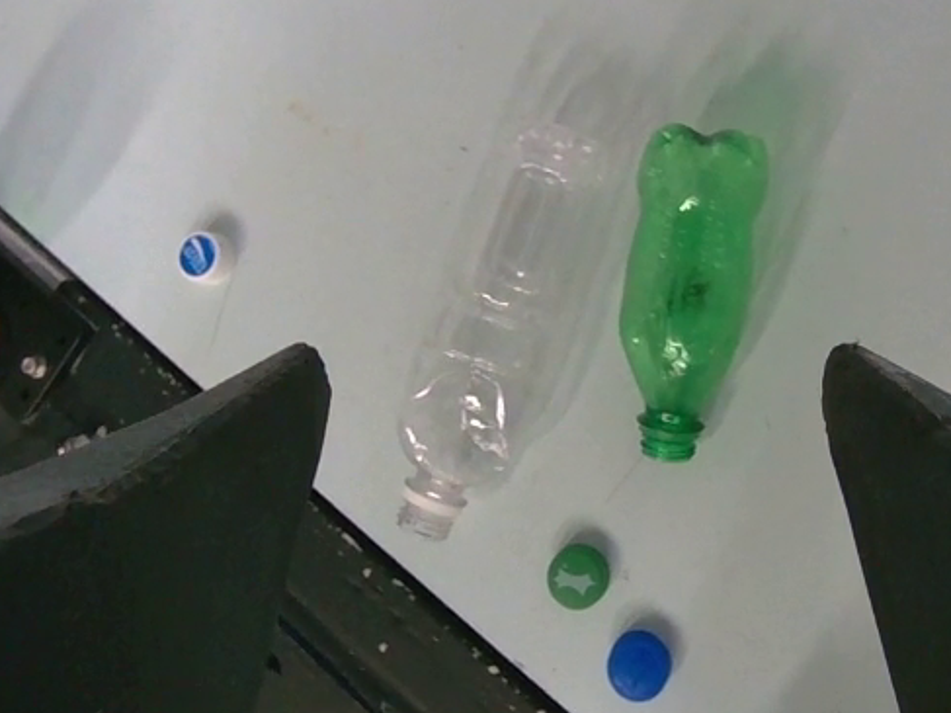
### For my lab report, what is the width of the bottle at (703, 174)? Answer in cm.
5.9 cm.

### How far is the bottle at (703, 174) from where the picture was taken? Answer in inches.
15.0 in.

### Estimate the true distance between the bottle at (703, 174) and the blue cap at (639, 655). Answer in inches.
9.1 in.

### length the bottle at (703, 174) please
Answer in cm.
15.3 cm.

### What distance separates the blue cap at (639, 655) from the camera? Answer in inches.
15.8 in.

